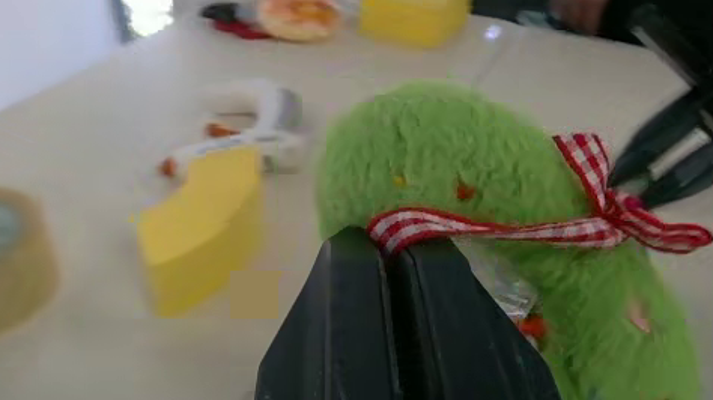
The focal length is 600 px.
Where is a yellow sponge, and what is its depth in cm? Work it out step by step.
Location: (197, 236)
Edge pixels: (173, 197), (242, 268)
Apparent size = sqrt((242 - 173)^2 + (268 - 197)^2) = 99 px
True size: about 6.4 cm
Depth = focal length * true size / apparent size = 600 * 6.4 / 99 = 38.8 cm
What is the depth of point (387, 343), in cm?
6.6
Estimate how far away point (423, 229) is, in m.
0.097
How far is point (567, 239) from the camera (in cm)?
11.1
